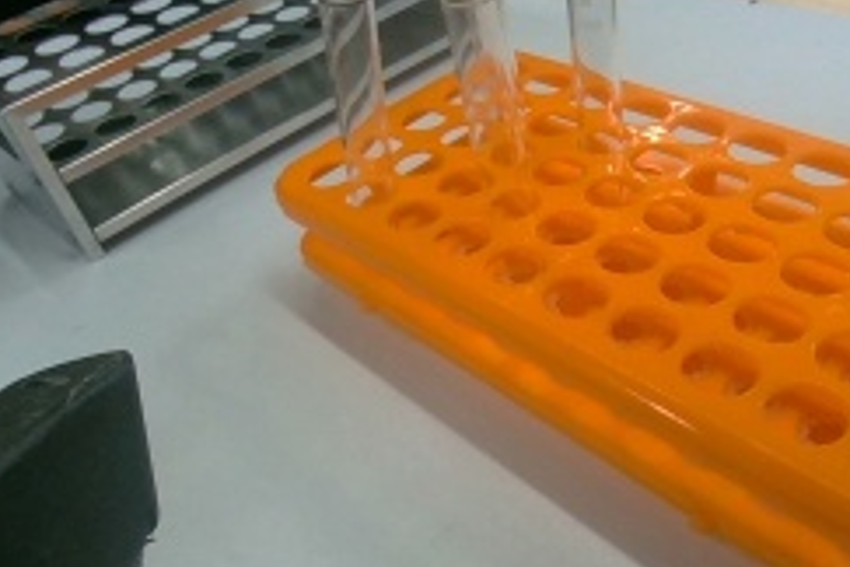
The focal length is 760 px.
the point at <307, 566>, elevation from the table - 0.0 inches
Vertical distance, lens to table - 7.3 inches
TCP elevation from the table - 3.9 inches
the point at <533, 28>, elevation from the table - 0.0 inches
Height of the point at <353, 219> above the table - 1.9 inches
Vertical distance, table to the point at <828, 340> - 1.9 inches
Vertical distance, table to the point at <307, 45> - 1.6 inches
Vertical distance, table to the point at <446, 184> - 1.8 inches
